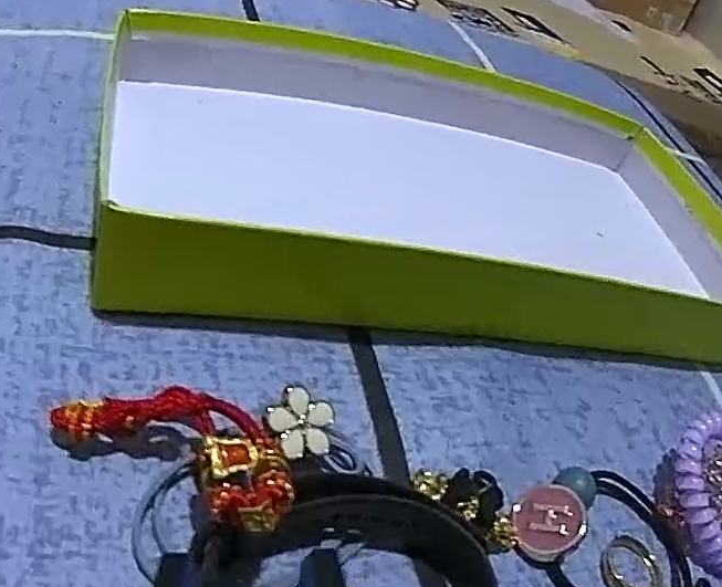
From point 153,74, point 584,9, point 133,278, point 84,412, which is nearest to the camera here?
point 84,412

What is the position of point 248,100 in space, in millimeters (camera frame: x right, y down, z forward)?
(-47, -86, 288)

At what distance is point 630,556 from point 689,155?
38.6 centimetres

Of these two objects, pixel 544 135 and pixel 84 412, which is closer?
pixel 84 412

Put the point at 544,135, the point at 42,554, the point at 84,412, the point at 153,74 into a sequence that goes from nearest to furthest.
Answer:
the point at 42,554 → the point at 84,412 → the point at 153,74 → the point at 544,135

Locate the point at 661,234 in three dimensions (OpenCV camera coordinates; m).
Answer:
(0.160, -0.035, 0.337)

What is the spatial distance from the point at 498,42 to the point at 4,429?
45.1 cm

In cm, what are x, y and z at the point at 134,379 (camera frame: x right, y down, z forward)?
(-5.6, 2.1, 16.1)

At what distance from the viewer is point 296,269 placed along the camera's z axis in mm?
178

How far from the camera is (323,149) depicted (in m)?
0.273

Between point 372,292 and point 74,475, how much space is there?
0.094 m

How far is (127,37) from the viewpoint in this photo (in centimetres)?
26.1

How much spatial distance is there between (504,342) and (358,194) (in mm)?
79

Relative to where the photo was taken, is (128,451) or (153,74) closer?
(128,451)

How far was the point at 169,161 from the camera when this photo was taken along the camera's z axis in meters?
0.235

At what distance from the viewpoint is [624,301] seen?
21.7cm

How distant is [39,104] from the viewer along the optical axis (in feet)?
0.800

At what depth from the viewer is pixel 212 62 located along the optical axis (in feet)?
0.921

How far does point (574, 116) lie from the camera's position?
0.347 m

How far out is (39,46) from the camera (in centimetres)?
28.3

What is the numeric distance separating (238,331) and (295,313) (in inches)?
0.67

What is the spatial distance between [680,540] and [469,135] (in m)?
0.218

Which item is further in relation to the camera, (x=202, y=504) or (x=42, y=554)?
(x=202, y=504)
